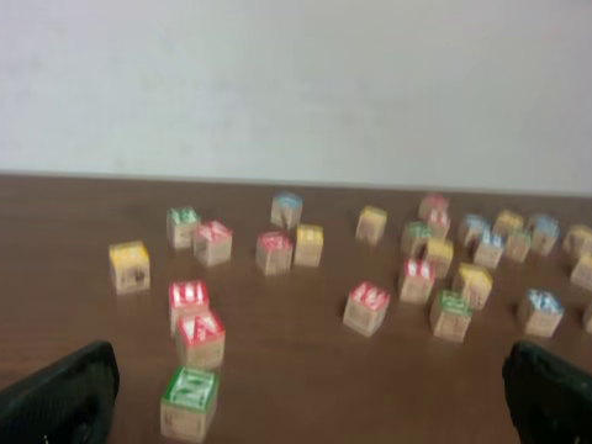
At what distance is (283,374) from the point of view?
0.317 meters

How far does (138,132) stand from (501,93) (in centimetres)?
57.8

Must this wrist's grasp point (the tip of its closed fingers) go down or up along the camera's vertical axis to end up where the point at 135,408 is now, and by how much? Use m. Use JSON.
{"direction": "down", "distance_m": 0.093}

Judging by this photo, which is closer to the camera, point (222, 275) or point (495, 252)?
point (222, 275)

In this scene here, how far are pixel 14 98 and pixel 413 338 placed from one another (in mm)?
553

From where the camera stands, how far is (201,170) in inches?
23.97

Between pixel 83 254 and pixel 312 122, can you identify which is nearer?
pixel 83 254

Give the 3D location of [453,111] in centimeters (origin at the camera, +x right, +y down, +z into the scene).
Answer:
(26.1, -18.3, 65.7)

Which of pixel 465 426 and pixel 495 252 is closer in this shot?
pixel 465 426

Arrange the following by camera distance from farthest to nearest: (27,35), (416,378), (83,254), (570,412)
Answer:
(27,35) → (83,254) → (416,378) → (570,412)

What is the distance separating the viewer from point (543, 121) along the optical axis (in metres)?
0.706

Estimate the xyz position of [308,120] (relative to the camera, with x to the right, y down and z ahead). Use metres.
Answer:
(0.020, -0.154, 0.608)

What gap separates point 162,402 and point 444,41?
603 millimetres

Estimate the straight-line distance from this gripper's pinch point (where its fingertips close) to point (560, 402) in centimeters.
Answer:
5.2

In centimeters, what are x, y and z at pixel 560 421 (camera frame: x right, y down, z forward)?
(4.8, 3.6, 7.0)

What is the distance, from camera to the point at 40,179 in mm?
544

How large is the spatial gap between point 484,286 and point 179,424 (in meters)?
0.324

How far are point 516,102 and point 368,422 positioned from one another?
615 millimetres

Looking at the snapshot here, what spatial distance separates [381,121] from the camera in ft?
2.089

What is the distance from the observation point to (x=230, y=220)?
1.706 ft

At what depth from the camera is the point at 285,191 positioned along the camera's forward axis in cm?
62.3

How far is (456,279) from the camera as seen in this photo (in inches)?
17.29

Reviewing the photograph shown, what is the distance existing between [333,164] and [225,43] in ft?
0.798

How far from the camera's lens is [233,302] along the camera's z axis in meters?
0.382

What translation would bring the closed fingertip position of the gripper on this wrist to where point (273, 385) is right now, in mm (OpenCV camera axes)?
(-19, 91, 211)

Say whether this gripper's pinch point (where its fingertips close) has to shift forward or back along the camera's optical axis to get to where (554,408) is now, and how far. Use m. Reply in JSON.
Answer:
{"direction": "back", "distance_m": 0.023}

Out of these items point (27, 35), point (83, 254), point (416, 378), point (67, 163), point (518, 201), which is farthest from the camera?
point (518, 201)
